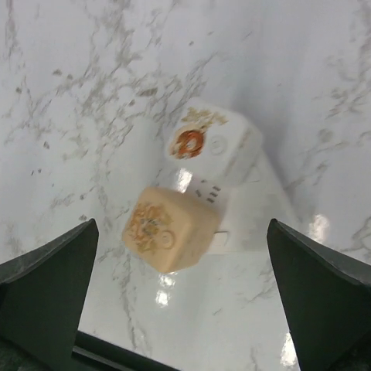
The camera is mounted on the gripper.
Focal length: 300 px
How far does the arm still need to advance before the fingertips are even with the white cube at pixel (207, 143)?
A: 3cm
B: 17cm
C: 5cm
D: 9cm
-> D
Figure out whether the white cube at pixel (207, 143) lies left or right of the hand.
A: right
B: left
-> A
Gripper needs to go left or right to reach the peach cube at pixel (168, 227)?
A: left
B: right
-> A
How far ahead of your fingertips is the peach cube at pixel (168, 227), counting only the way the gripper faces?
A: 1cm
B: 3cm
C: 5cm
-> C
